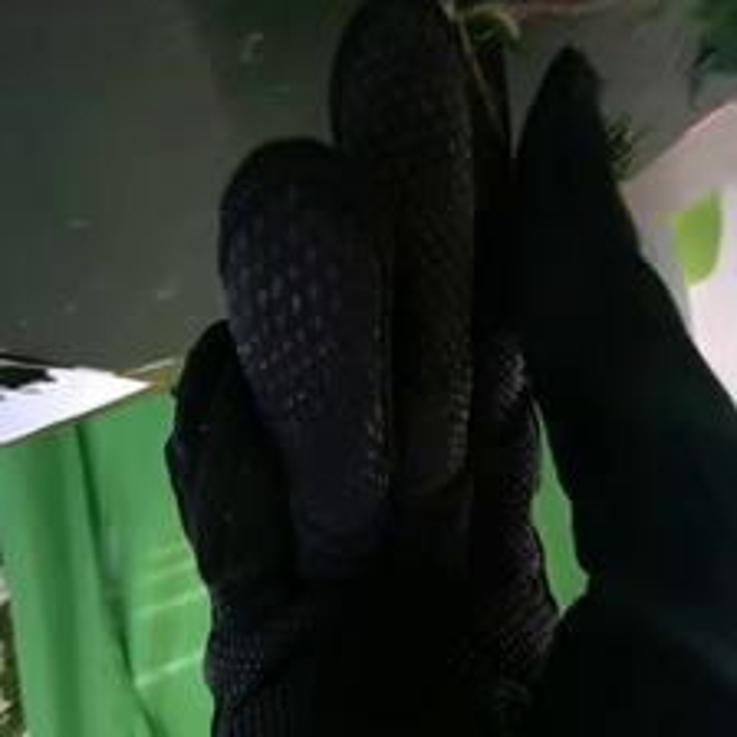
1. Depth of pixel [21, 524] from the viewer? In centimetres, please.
116.6 centimetres
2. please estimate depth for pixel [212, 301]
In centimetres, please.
23.3 centimetres
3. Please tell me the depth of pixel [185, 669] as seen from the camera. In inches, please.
48.2 inches
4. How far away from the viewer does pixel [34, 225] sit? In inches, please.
5.0 inches
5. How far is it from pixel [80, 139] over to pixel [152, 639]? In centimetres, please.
138.6 centimetres
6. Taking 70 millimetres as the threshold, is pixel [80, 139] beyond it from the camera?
yes
